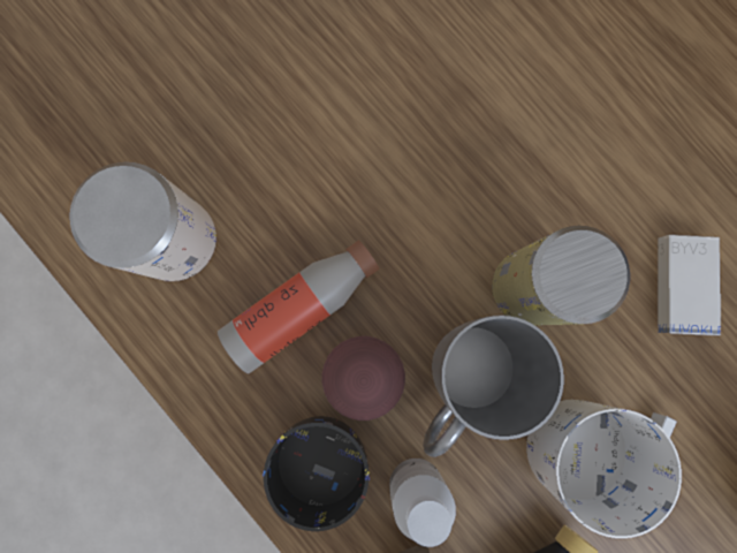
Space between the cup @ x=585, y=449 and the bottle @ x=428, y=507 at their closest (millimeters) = 73
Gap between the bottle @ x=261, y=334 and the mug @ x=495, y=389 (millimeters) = 78
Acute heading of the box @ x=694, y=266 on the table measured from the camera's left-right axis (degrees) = 87
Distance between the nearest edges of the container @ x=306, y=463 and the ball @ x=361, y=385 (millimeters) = 8
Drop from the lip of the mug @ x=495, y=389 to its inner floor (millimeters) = 99
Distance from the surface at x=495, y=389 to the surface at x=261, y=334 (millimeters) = 203
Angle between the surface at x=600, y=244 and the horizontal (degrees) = 0
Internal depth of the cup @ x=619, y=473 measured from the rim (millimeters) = 75
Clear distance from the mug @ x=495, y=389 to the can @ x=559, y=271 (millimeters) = 11
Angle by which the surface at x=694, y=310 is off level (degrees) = 0
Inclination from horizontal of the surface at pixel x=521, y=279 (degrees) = 90
